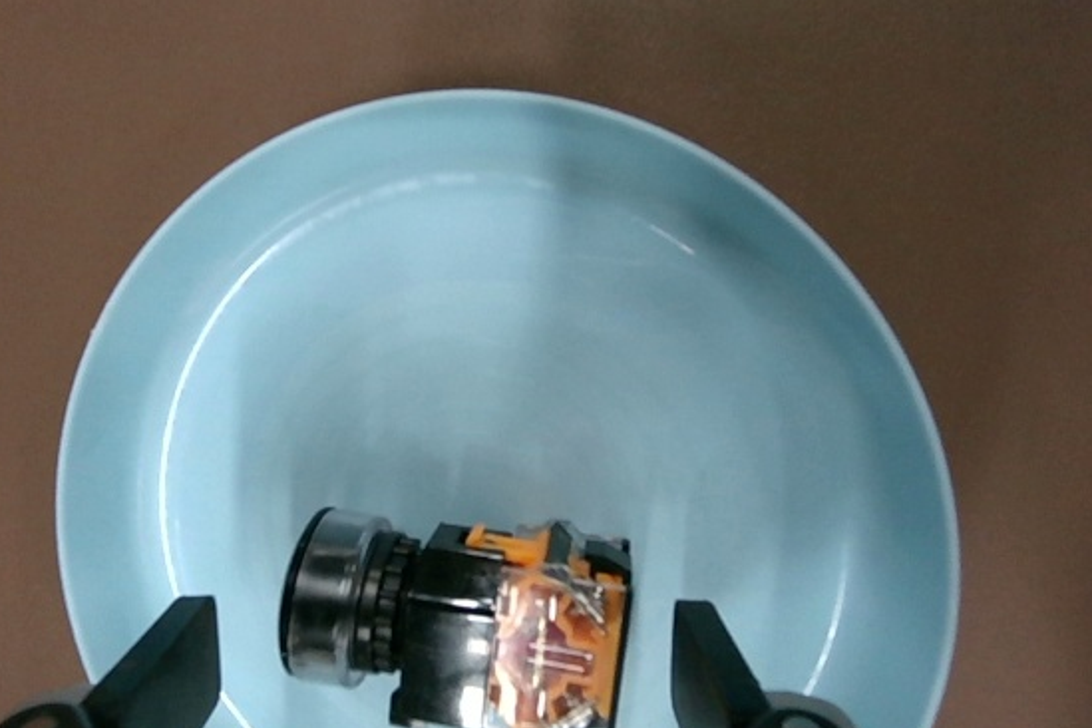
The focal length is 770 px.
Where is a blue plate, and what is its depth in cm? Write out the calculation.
Location: (494, 307)
Opposite edges: (62, 455), (941, 455)
Span in the image = 941 - 62 = 879 px
Actual span: about 18.4 cm
Distance from the camera = focal length * actual span / span in the image = 770 * 18.4 / 879 = 16.1 cm
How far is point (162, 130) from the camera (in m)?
0.185
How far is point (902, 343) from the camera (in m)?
0.156
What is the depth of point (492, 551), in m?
0.147
